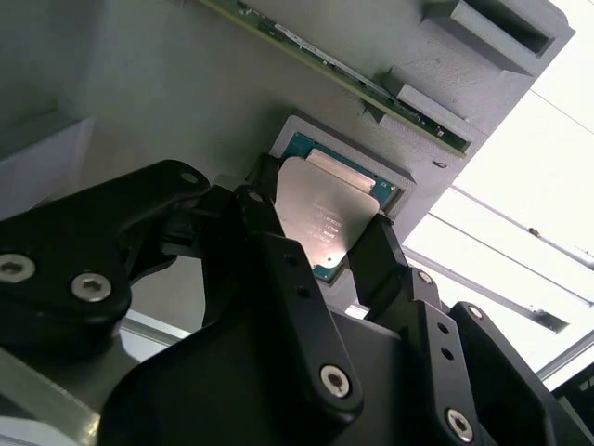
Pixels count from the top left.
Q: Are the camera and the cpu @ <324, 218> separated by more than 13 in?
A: nope
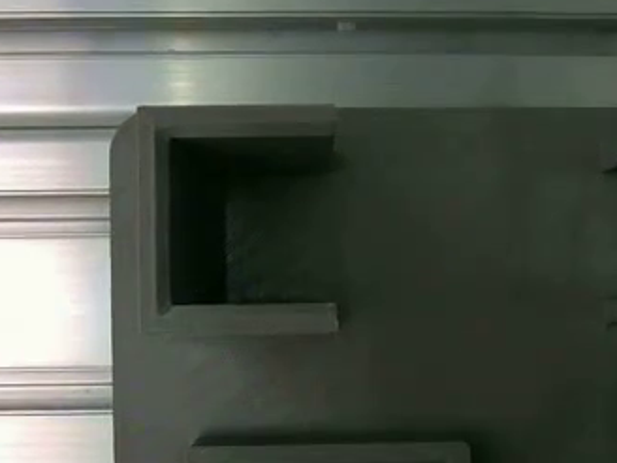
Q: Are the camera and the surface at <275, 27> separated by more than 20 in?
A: nope
